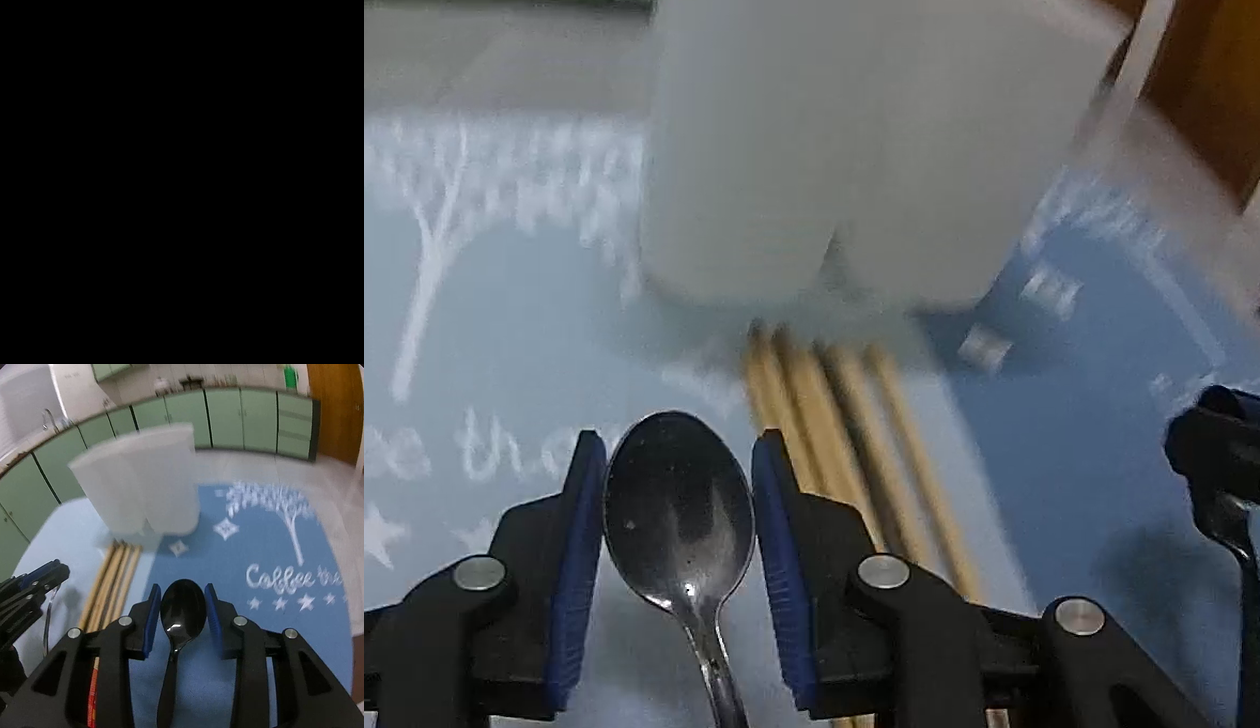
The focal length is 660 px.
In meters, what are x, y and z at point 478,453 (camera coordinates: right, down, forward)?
(-0.089, 0.027, 0.161)

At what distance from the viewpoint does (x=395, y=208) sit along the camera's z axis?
0.211 m

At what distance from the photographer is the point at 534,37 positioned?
148.8cm

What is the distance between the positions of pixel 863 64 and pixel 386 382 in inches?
6.59

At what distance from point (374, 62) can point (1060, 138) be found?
1.688m

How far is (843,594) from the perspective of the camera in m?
0.083

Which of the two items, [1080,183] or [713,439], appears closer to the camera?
[713,439]

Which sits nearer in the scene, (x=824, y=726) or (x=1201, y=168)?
(x=824, y=726)

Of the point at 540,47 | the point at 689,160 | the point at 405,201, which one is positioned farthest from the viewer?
the point at 540,47

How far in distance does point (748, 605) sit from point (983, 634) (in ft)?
0.299

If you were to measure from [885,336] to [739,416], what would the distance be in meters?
0.068

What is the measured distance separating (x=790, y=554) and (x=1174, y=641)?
16.6 cm

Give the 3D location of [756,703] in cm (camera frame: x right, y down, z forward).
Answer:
(-1.0, 8.1, 14.1)

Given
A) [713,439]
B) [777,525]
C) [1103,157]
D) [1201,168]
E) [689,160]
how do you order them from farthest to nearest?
[1201,168]
[1103,157]
[689,160]
[713,439]
[777,525]

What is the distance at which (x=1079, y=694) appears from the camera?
0.061 metres

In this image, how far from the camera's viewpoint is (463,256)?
207 mm

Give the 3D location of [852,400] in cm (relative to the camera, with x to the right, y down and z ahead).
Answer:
(1.3, 1.2, 20.8)

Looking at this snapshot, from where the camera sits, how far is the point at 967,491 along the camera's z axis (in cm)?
20.0

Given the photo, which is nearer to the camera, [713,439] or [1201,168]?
[713,439]

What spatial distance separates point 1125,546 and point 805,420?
11.9 centimetres

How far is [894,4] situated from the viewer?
0.504ft

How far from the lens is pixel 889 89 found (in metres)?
0.180

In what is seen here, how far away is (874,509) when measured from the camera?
183 mm
